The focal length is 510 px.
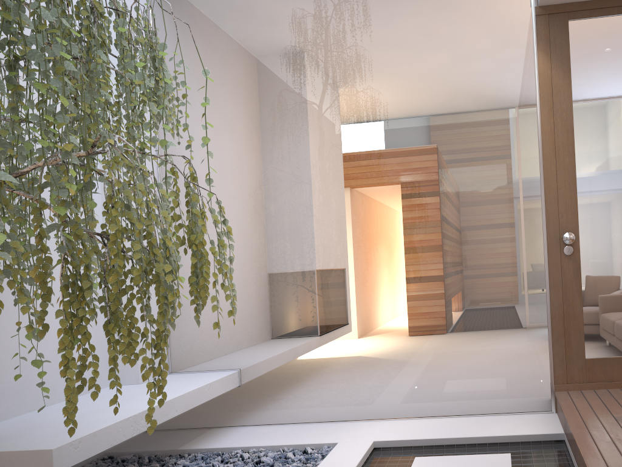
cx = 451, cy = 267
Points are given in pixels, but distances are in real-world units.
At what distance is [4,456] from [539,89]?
3.22 meters

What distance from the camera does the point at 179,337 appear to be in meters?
3.49

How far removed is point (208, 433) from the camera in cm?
336

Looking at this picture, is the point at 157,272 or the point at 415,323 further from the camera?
the point at 415,323

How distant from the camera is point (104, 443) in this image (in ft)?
7.45

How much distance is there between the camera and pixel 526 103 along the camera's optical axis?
328 centimetres

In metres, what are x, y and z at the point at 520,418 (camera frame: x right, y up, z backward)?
(0.43, -0.95, -3.21)

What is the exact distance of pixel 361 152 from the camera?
3.37 m

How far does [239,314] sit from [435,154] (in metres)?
1.69

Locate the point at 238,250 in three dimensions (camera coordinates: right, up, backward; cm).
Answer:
(-146, 12, -345)

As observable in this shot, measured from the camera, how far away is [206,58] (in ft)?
11.3

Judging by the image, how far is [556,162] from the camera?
326 centimetres

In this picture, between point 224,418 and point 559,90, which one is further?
point 224,418

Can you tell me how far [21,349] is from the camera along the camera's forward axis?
2.63 m

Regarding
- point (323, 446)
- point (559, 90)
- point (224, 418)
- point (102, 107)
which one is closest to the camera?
point (102, 107)

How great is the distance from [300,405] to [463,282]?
1359 millimetres

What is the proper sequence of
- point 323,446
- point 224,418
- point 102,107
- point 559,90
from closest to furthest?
point 102,107 → point 323,446 → point 559,90 → point 224,418

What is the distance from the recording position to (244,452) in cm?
304

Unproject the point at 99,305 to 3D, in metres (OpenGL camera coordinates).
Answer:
(-2.19, -0.23, -3.16)

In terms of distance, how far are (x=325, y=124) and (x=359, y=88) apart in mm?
323

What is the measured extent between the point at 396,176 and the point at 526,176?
33.2 inches

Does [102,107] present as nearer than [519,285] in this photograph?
Yes

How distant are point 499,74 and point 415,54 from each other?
1.86 ft
